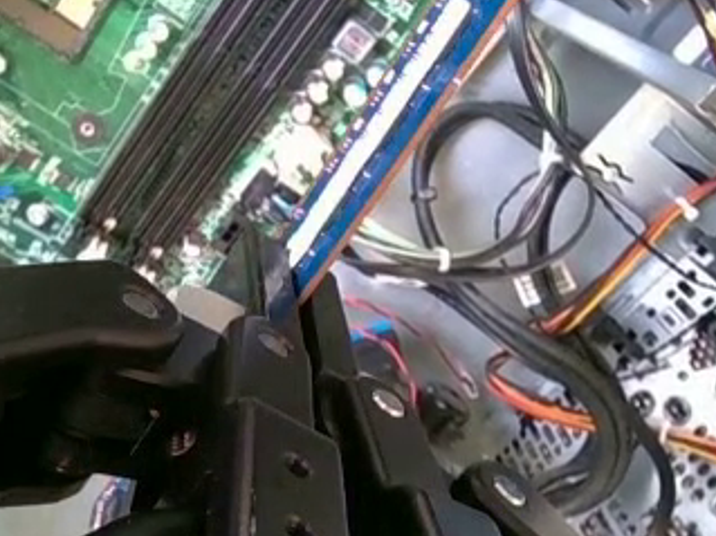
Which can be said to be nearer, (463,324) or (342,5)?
(342,5)

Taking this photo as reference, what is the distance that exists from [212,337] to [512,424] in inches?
11.48

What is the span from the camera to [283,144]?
12.68 inches

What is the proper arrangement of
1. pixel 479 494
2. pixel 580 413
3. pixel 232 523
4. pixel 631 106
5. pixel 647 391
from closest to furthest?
pixel 232 523 → pixel 479 494 → pixel 631 106 → pixel 580 413 → pixel 647 391

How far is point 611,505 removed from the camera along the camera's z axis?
343mm

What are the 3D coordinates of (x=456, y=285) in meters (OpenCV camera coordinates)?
(0.035, 0.007, 0.330)

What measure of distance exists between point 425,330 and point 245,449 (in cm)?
29.6

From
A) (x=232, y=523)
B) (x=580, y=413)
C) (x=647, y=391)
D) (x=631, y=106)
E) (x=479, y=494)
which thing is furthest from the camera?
(x=647, y=391)

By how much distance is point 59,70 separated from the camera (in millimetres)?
303

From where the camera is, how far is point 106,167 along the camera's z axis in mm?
317

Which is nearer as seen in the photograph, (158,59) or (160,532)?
(160,532)

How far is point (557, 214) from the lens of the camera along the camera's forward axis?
0.361m

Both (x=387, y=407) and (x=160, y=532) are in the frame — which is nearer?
(x=160, y=532)

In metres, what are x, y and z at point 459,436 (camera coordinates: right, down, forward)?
(0.042, 0.072, 0.386)

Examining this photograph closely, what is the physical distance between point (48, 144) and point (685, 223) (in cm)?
22.2

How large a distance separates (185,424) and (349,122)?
23.4 centimetres

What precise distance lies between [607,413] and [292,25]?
0.165 m

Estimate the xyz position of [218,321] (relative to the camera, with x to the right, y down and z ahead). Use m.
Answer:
(-0.020, 0.008, 0.125)

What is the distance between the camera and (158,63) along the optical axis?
0.308 metres

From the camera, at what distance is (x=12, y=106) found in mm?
305

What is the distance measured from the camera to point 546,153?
0.312 metres

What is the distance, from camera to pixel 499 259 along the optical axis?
316 millimetres
